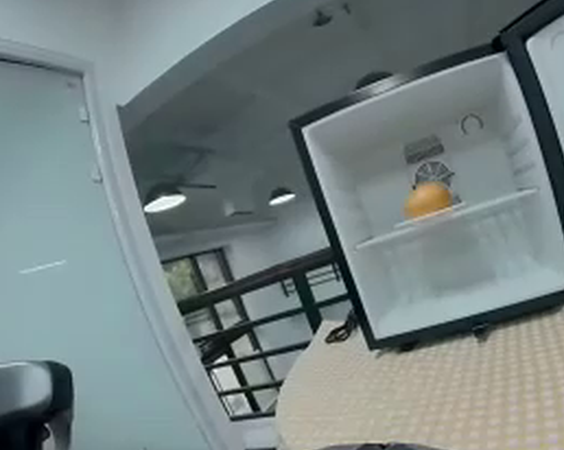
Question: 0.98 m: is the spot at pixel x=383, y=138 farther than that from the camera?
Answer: no

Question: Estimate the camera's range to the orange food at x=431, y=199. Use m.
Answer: Somewhere near 0.571 m.

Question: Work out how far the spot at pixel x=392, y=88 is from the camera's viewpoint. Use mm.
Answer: It's about 535 mm away.

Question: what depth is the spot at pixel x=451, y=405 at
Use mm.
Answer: Estimated at 340 mm.

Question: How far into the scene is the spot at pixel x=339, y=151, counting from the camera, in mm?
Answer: The spot at pixel x=339, y=151 sits about 723 mm away.

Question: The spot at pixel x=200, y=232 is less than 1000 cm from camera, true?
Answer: yes

